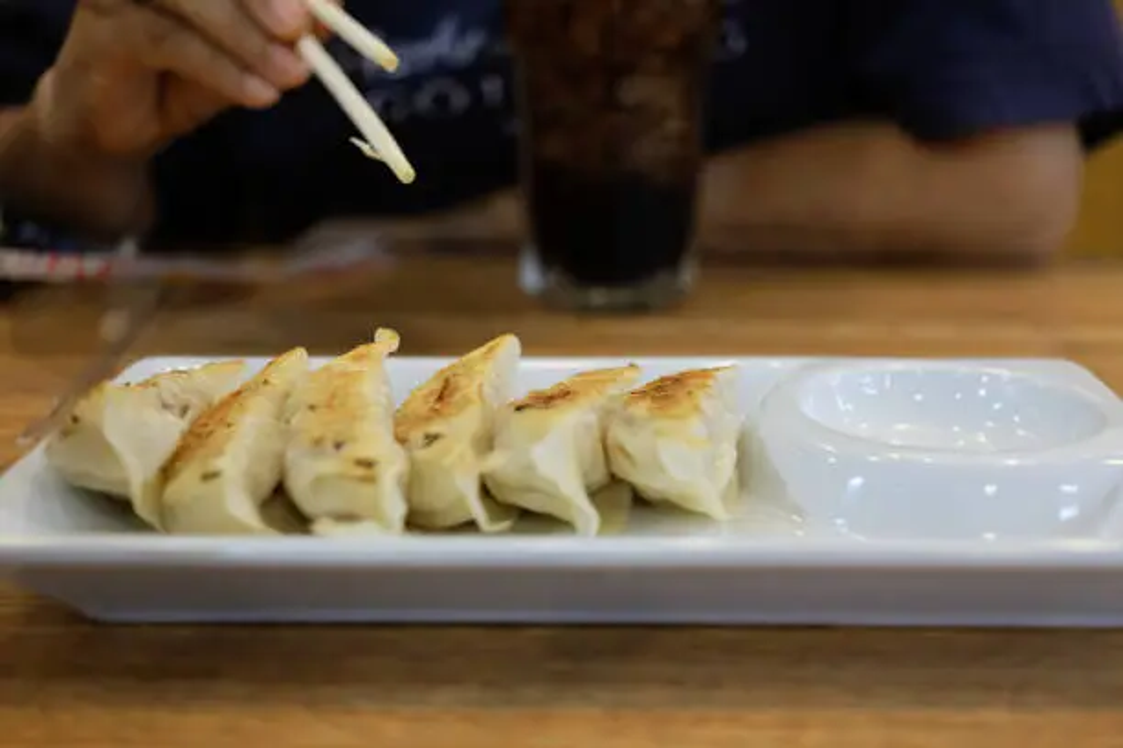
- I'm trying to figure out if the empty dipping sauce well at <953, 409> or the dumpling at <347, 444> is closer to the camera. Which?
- Going with the dumpling.
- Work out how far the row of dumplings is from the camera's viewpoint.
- I'd say 19.4 in.
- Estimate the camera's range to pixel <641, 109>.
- 28.9 in, roughly.
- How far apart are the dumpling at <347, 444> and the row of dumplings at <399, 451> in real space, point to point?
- I get 0.5 in.
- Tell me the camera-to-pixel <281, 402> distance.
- Estimated at 20.8 in.
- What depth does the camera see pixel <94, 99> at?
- I'd say 30.7 in.
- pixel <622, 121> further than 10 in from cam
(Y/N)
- Y.
